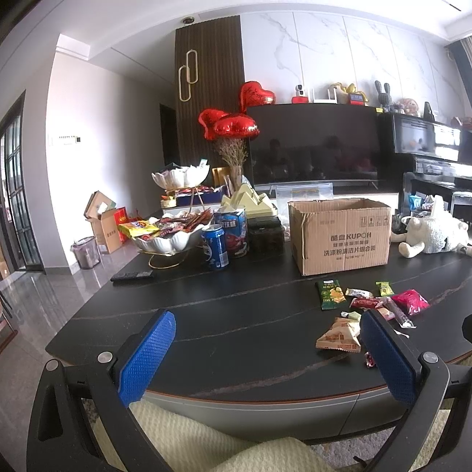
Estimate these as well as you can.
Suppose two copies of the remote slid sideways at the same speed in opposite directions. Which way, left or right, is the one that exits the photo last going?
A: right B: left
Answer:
A
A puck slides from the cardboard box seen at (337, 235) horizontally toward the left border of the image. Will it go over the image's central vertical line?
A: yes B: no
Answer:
A
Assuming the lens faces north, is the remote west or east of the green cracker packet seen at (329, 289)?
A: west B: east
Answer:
A
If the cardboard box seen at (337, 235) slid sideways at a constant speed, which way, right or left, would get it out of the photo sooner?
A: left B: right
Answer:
B
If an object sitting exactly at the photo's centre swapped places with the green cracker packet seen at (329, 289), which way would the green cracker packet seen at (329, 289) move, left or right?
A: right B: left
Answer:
B
